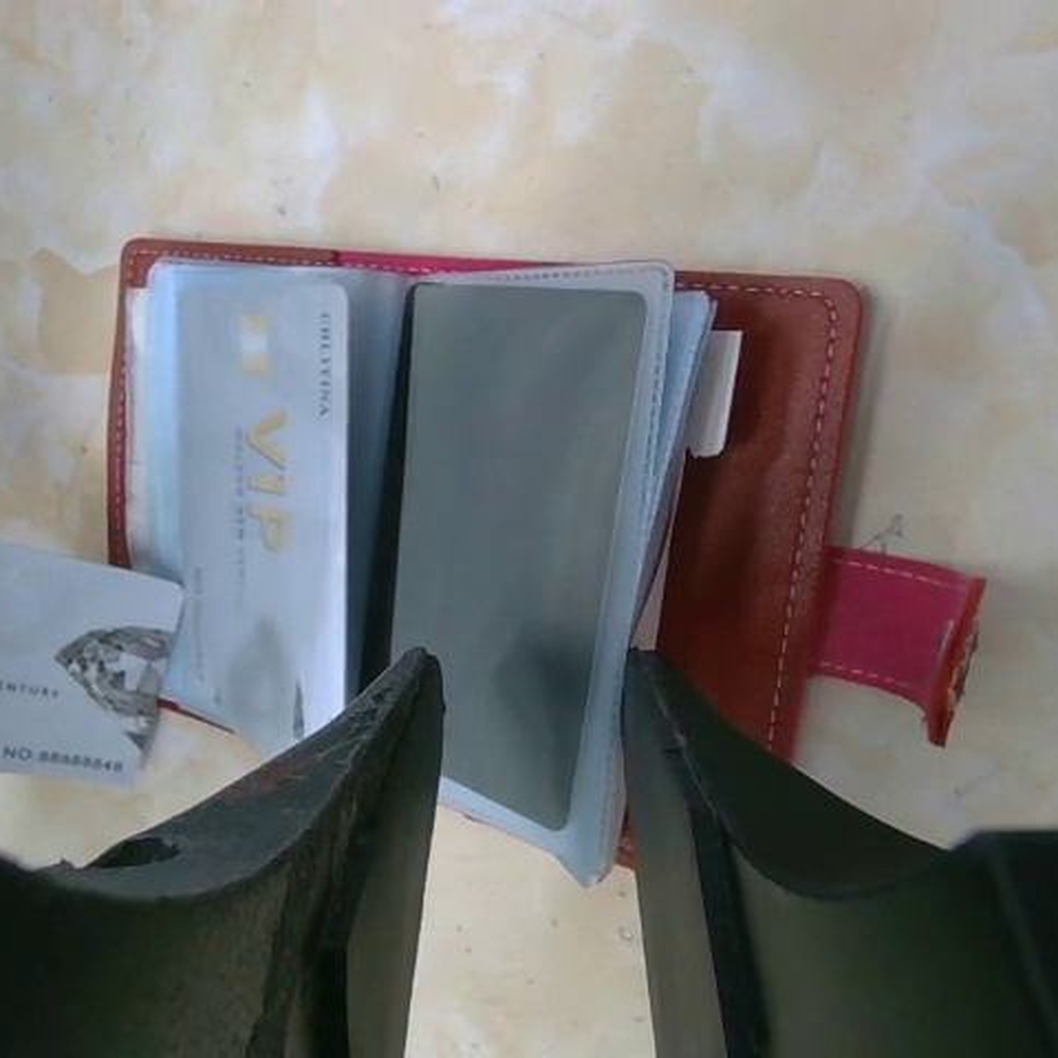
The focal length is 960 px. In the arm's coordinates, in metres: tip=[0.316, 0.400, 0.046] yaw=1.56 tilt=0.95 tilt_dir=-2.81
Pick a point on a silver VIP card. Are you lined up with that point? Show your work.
Silver VIP card: pixel (12, 633)
Where the gripper would land if it went straight down: (546, 663)
Error right in the image: about -0.125 m
Error up in the image: about -0.001 m
Image right, in the arm's axes = (cos(yaw), sin(yaw)) = (cos(1.56), sin(1.56)) = (0.011, 1.000)
Image up, in the arm's axes = (-sin(yaw), cos(yaw)) = (-1.000, 0.011)
Move = error right * image right + error up * image up = -0.125 * (0.011, 1.000) + (-0.001) * (-1.000, 0.011) = (0.000, -0.125) m
Goal = tip + move = (0.316, 0.400) + (0.000, -0.125) = (0.316, 0.275) m
Distance to move = sqrt(0.000^2 + (-0.125)^2) = 0.125 m
Lined up (within 0.02 m)? 0.125 >= 0.02, so no
